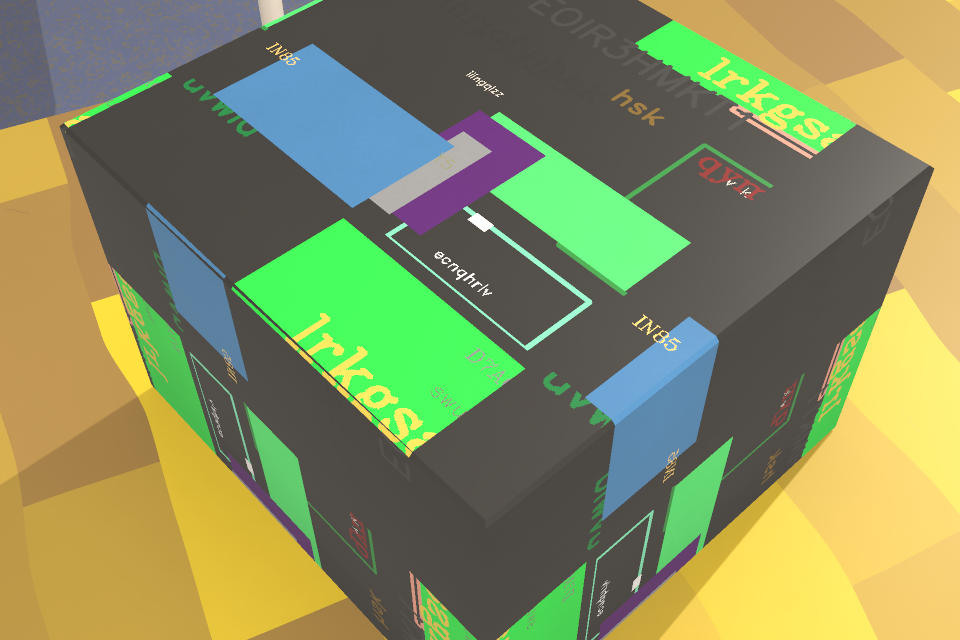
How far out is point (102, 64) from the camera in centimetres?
159.2

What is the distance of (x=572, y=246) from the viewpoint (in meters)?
0.207

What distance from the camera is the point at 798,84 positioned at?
374mm

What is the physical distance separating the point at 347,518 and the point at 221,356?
4.1 centimetres

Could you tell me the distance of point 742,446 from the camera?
23.8cm

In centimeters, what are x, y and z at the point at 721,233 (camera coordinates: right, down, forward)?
(4.3, -1.6, 20.9)

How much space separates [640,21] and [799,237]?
70 millimetres

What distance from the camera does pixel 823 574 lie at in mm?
259

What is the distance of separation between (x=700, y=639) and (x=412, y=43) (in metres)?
0.141

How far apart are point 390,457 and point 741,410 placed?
75 millimetres

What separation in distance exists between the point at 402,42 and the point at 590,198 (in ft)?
0.200

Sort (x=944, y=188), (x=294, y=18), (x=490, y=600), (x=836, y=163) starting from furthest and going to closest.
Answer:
(x=944, y=188) → (x=294, y=18) → (x=836, y=163) → (x=490, y=600)

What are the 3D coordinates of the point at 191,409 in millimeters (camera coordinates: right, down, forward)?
(-68, 21, 275)

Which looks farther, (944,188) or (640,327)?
(944,188)

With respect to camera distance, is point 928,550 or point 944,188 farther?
point 944,188

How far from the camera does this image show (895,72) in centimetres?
37.8

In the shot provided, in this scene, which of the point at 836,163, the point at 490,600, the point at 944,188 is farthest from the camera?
the point at 944,188

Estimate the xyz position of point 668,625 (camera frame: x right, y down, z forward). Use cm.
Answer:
(4.1, 6.6, 25.1)

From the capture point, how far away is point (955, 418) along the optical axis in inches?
11.30

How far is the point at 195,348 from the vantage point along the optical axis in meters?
0.242

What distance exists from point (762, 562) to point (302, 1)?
5.089ft

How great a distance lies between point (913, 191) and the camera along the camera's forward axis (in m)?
0.220
